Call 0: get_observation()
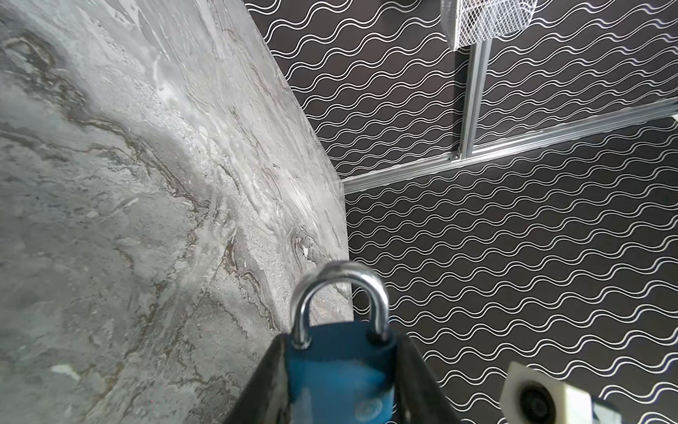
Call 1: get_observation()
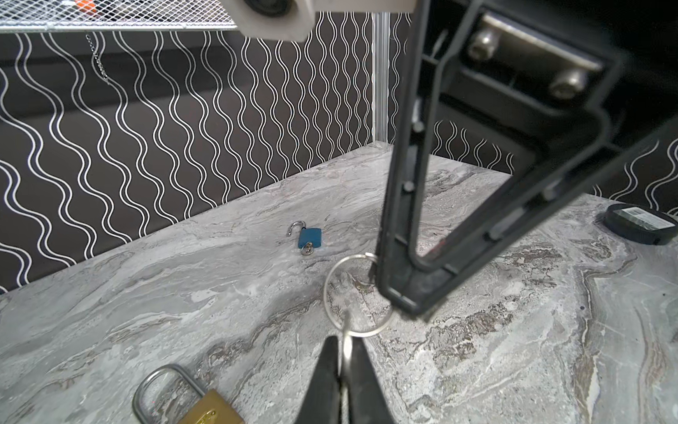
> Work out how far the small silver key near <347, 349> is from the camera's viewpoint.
8.6 cm
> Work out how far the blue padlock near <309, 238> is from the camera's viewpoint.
43.7 cm
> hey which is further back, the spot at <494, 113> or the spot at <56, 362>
the spot at <56, 362>
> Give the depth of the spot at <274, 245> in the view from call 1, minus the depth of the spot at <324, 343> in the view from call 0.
36.3 cm
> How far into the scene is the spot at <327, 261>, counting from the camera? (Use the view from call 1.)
40.9 cm
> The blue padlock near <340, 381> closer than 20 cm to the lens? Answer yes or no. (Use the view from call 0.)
yes
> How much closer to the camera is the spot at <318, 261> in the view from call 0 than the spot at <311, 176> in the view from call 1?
15.4 cm
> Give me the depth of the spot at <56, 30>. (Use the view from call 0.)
15.8 cm
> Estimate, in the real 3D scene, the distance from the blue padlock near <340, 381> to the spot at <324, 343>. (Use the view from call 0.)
1.1 cm
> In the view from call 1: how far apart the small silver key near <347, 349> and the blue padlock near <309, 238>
35.4 cm
